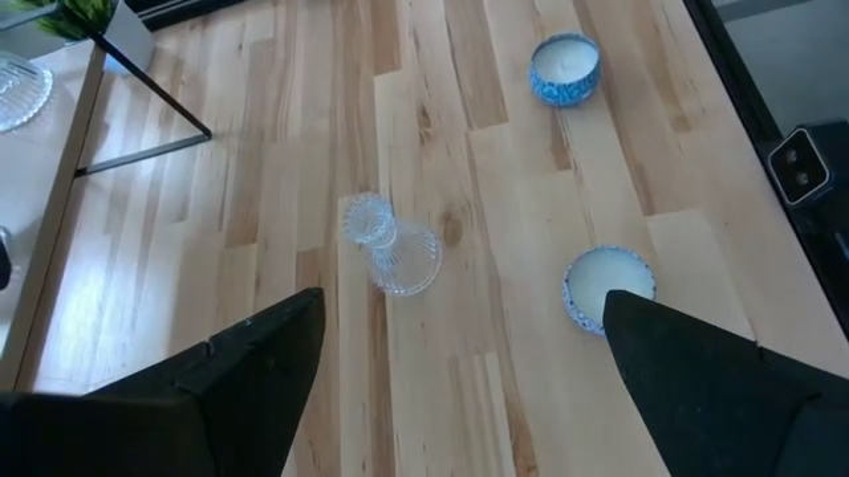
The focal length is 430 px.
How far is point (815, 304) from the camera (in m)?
0.291
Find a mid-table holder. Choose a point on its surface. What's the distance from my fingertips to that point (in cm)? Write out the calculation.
Where the fingertips would meet: pixel (467, 317), depth ≈ 11.0 cm
Mid-table holder: pixel (389, 245), depth ≈ 32.6 cm
Ahead = object depth - fingertip depth = 32.6 - 11.0 = 21.6 cm
Right of the fingertips ≈ -3.9 cm
Down from the fingertips ≈ -1.7 cm
Straight-line distance = √(ahead² + right² + down²) = √(21.6² + (-3.9)² + (-1.7)²) = 22.0 cm
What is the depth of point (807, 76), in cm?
113.4
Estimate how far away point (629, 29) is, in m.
0.413
